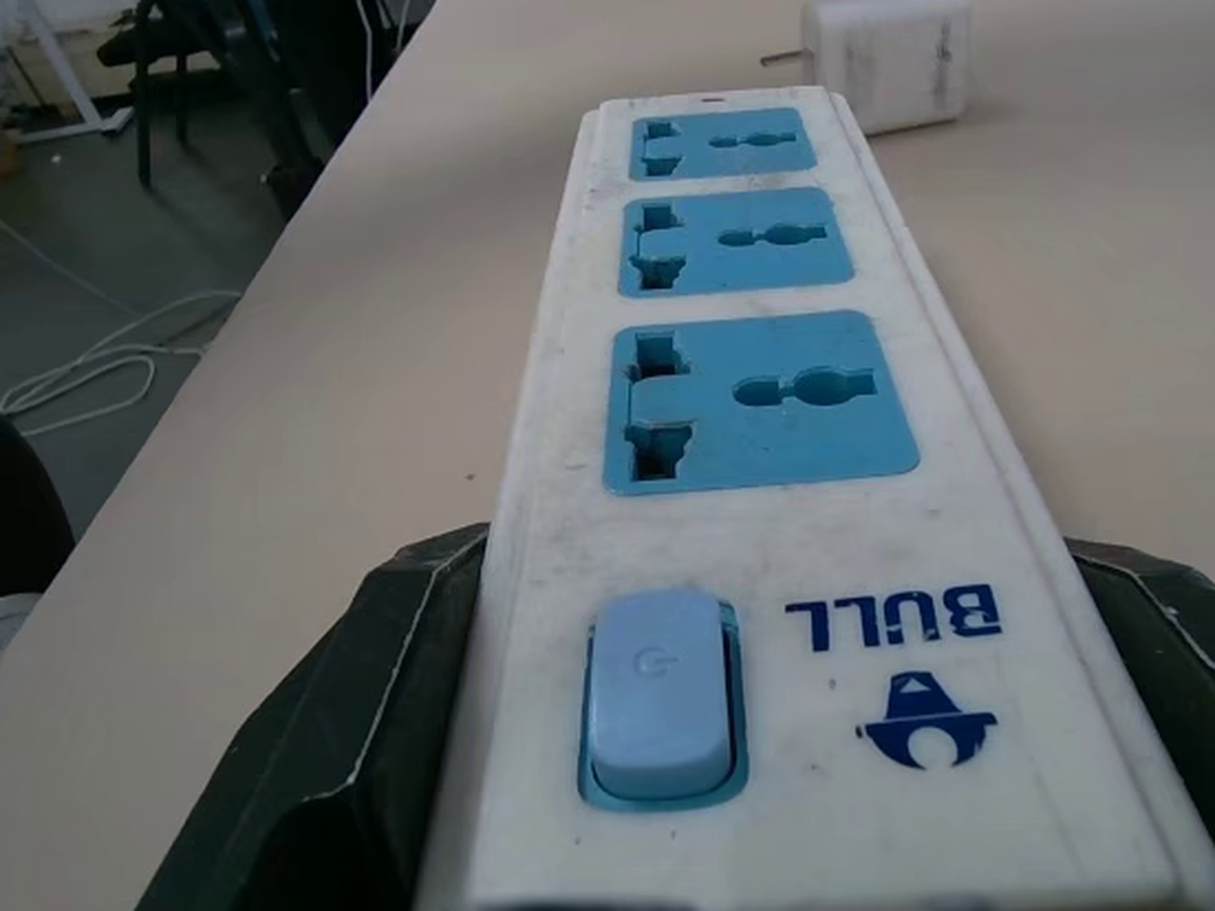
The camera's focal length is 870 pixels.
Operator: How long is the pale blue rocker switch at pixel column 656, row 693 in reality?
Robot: 0.6 inches.
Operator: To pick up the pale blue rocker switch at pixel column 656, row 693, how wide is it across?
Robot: 0.4 inches.
